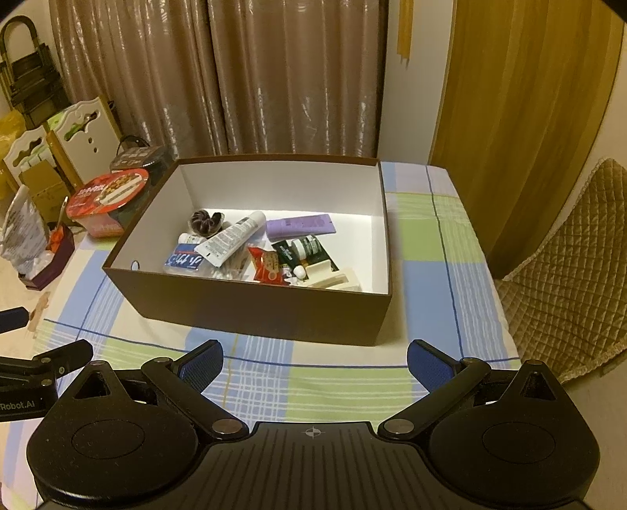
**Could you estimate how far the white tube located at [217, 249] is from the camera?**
39.4 centimeters.

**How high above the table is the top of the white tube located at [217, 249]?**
5.6 centimeters.

